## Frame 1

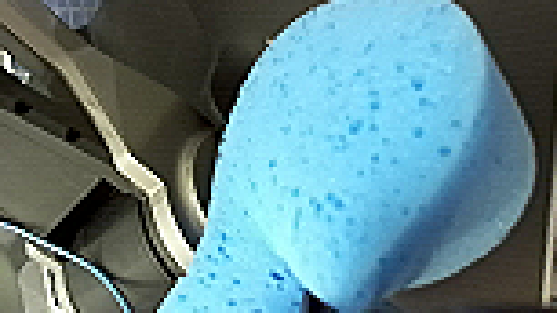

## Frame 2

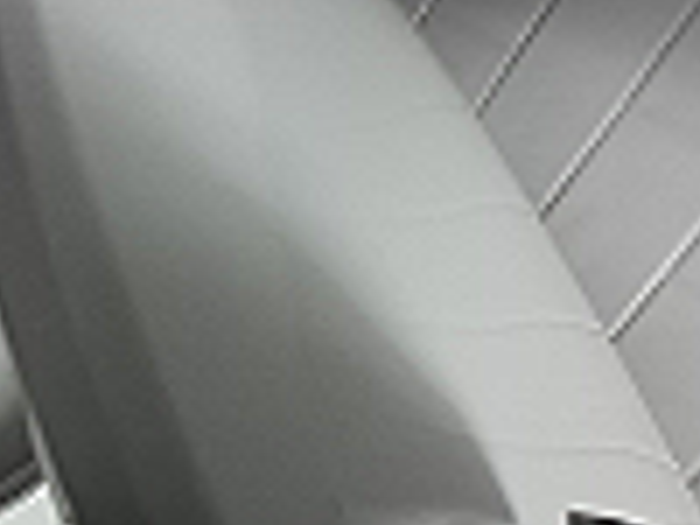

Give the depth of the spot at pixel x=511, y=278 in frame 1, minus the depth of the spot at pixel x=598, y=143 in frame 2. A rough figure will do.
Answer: -292mm.
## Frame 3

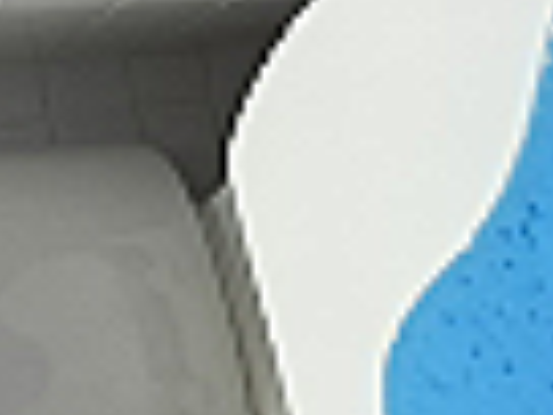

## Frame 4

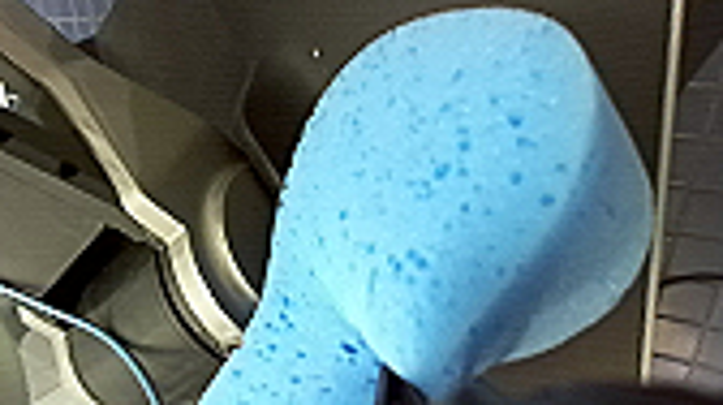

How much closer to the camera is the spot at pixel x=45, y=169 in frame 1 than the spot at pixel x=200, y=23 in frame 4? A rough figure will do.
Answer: 108mm.
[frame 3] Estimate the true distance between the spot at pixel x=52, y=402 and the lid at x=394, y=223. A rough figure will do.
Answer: About 270mm.
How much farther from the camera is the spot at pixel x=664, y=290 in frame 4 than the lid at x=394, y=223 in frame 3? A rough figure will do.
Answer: 93mm.
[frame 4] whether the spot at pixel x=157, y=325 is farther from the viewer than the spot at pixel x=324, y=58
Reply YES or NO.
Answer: NO.
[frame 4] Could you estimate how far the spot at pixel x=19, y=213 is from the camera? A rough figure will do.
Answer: About 183mm.
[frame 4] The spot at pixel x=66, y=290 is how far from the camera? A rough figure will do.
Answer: About 232mm.
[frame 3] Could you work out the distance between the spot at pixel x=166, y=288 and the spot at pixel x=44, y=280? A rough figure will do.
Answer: About 78mm.
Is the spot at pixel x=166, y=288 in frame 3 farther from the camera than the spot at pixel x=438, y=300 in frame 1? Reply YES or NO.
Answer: YES.
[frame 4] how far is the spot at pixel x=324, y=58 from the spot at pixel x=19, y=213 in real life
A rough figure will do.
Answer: About 179mm.
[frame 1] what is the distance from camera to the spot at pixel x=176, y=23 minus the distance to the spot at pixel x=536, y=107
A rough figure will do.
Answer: About 150mm.
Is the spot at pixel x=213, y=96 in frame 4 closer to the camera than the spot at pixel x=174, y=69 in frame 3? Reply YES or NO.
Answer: YES.
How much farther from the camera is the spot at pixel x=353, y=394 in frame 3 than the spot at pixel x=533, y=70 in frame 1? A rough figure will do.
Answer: 228mm.
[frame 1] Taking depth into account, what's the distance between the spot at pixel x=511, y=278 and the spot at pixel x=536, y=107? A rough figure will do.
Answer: About 95mm.
